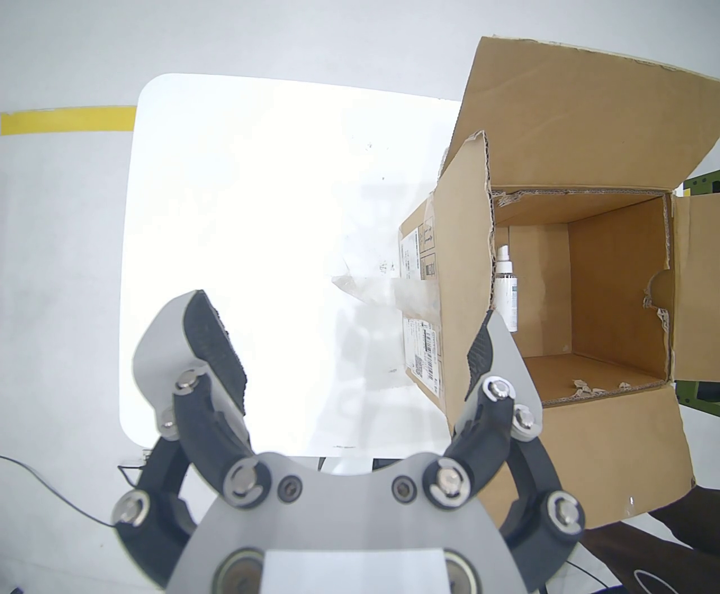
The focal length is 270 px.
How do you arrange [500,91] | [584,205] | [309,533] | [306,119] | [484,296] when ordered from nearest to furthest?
[309,533]
[484,296]
[500,91]
[584,205]
[306,119]

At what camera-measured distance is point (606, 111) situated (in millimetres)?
206

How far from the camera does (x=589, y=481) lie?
0.252 metres

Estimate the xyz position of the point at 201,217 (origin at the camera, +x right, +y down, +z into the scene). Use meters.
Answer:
(-0.229, -0.125, 0.405)

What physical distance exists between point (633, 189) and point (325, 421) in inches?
20.04

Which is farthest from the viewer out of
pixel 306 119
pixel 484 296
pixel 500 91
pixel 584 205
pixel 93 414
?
pixel 93 414

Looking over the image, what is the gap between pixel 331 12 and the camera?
3.227 feet

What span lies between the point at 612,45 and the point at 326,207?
1.775 metres

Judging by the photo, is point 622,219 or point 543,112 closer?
point 543,112

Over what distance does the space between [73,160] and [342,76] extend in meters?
1.102

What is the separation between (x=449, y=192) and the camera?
0.202 m

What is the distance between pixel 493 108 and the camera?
0.678ft

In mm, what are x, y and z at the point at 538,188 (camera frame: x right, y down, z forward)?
(198, -117, 275)

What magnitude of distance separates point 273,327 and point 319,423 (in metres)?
0.171

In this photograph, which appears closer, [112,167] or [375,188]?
[375,188]

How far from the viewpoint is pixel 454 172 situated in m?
0.188

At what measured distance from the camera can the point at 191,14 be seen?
947 mm

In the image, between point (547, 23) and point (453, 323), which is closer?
point (453, 323)

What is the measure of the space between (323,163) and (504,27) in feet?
4.337

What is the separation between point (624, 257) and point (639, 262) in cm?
2.2

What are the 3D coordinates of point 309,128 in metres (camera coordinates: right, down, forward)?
(-0.066, -0.268, 0.413)

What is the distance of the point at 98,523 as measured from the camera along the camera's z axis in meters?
0.966

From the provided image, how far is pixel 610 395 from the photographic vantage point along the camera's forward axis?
0.912ft
